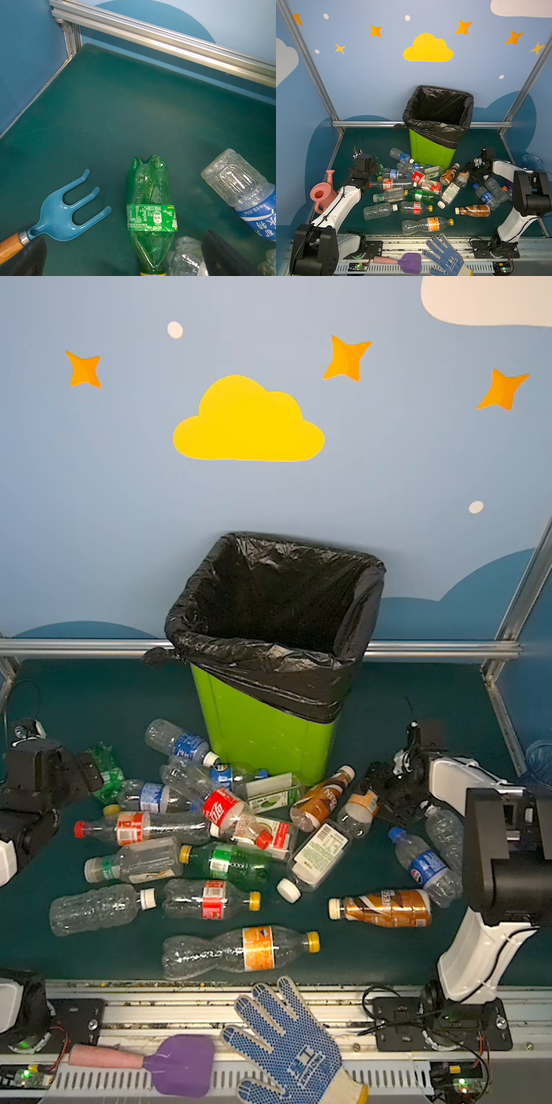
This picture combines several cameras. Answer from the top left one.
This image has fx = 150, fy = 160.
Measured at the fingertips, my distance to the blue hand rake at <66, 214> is 6 inches.
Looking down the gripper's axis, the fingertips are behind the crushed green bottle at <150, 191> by 4 inches.
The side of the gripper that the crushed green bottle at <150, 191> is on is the right.
